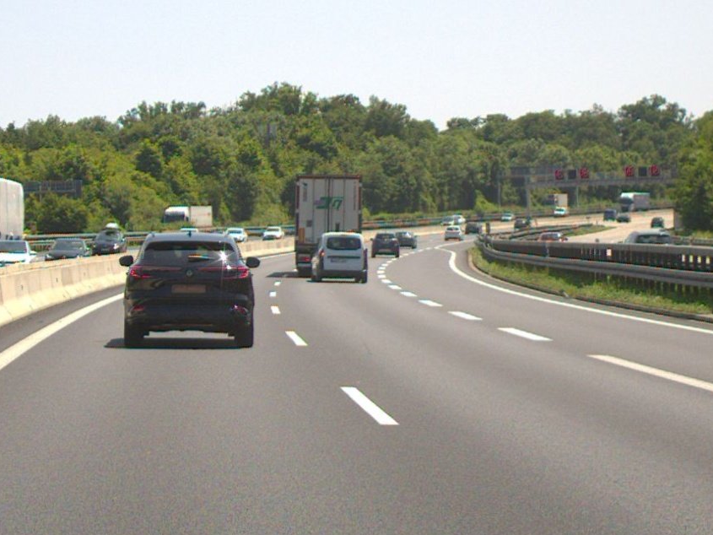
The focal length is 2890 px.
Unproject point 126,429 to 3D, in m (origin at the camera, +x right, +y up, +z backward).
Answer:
(-1.81, -1.27, -22.75)

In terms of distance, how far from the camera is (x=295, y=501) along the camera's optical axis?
16832mm

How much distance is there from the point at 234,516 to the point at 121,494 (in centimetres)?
150

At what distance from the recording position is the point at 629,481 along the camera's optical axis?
18584mm

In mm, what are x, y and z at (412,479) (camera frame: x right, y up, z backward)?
(356, -1337, -18403)

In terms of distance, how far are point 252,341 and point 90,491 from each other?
2500 cm

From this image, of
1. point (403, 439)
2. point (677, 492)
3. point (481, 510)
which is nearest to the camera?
point (481, 510)

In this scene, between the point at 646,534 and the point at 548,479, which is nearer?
the point at 646,534

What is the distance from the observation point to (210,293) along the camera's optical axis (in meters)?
38.4

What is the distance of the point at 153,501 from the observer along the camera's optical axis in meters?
16.7

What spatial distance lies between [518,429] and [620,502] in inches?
251

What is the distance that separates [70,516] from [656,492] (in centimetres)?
393

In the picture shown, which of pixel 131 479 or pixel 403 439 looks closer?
pixel 131 479

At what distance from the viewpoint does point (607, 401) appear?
90.7 feet

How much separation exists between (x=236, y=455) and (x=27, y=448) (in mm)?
1501

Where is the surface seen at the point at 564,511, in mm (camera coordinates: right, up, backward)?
(1162, -1359, -16302)

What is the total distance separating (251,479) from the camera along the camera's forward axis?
60.0 ft

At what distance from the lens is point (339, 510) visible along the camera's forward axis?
16251 millimetres

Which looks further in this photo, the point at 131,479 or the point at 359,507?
the point at 131,479

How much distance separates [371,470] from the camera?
63.1ft

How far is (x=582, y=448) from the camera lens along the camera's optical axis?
2122 cm

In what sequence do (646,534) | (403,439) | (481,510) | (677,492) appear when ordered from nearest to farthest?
(646,534) < (481,510) < (677,492) < (403,439)

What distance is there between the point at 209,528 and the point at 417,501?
234cm
